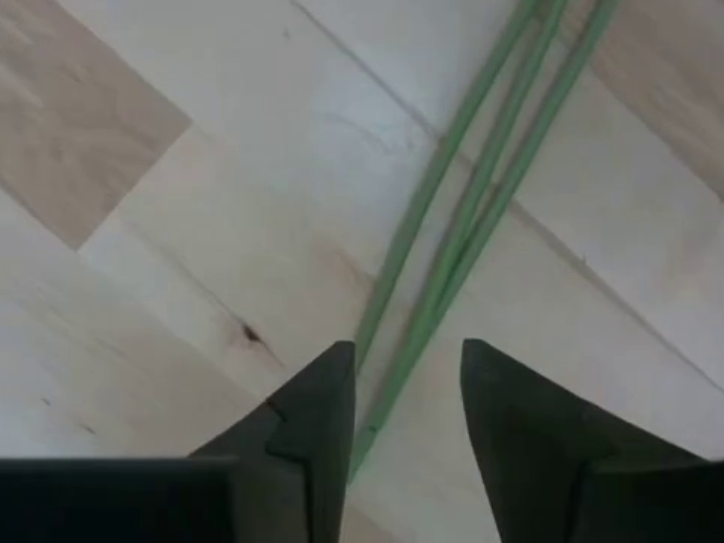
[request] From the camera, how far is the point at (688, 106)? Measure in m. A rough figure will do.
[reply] 0.15
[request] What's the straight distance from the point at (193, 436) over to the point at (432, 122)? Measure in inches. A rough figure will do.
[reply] 4
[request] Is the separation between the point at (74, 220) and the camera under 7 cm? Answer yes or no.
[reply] No
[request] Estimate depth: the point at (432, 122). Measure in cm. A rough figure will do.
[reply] 14
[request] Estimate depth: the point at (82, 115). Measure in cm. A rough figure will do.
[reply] 13
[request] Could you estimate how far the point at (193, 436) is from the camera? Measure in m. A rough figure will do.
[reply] 0.13
